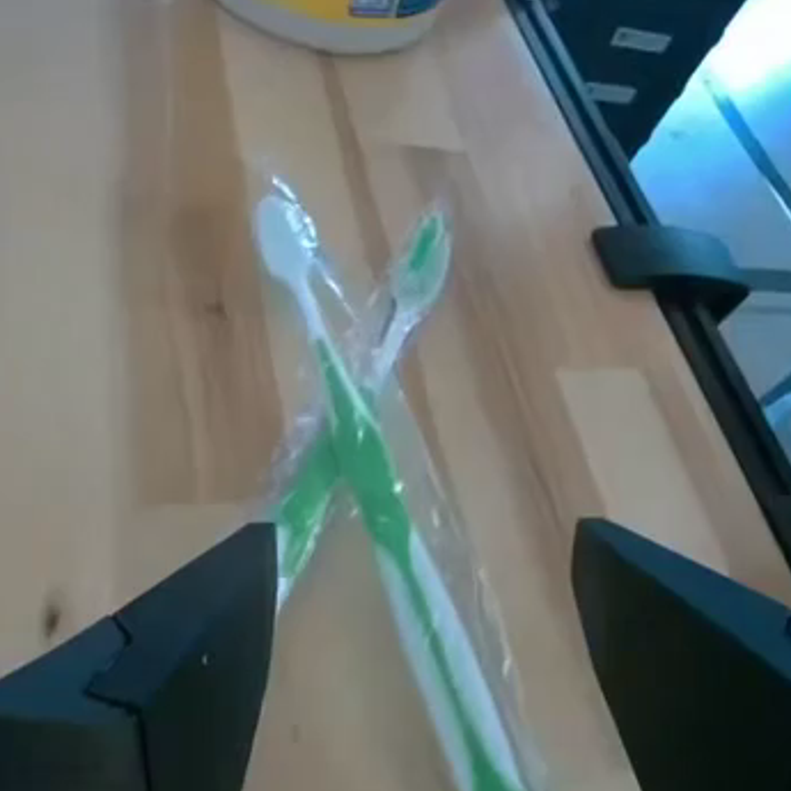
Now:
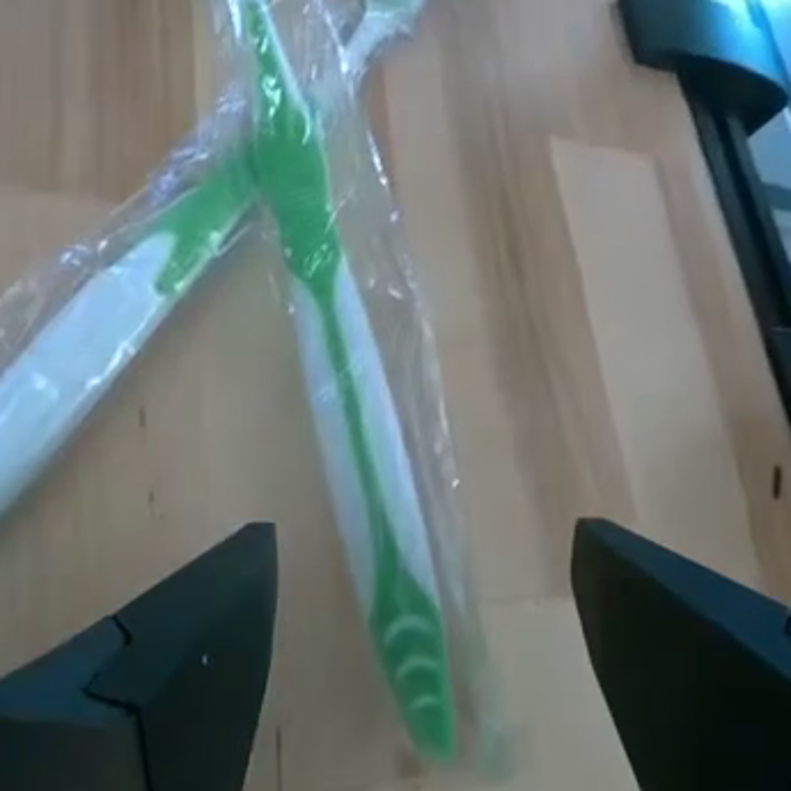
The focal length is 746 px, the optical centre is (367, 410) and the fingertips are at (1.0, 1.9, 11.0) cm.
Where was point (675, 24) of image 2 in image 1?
[643, 255]
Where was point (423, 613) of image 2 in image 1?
out of view
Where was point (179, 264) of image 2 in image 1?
[294, 553]
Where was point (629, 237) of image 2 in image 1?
[632, 442]
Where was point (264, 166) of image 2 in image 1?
[344, 464]
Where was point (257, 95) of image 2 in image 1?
[332, 410]
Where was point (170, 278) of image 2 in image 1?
[290, 565]
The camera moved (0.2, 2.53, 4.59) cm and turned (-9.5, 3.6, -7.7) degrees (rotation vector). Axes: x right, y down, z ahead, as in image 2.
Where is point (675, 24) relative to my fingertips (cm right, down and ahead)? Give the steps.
Same point in image 1: (643, 255)
Lens distortion: small
With the camera's turn undone = (643, 255) rotated by (9.5, -3.6, 7.7) degrees = (629, 163)
Shift in y = 163 - 24 = 139 px
Pixels from centre = 163 - 410 = -247 px
Depth = (focal length * move down - pixels from centre * move ahead) / shift = (746 * 2.53 - (-247) * 4.59) / 139 = (1887.38 - (-1133.73)) / 139 = 3021.11 / 139 = 21.7 cm
Right of the camera ~ 9.1 cm
Down from the camera ~ -11.4 cm
From the fingertips = (right, down, depth) - fingertips = (9.1, -11.4, 21.7) - (1.0, 1.9, 11.0) = (8.1, -13.3, 10.7) cm
If I closed now, would that point be between the fingertips? no
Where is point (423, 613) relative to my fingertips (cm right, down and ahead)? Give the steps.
Same point in image 1: out of view, so can't triangulate
Depth by eye ~ 11.9 cm
Right of the camera = (x - centre x) * depth / focal length = (423 - 367) * 11.9 / 746 = 0.9 cm
Down from the camera = (y - centre y) * depth / focal length = (613 - 410) * 11.9 / 746 = 3.2 cm
From the fingertips = (right, down, depth) - fingertips = (0.9, 3.2, 11.9) - (1.0, 1.9, 11.0) = (-0.1, 1.3, 0.9) cm
If I closed now, would that point be between the fingertips? maybe
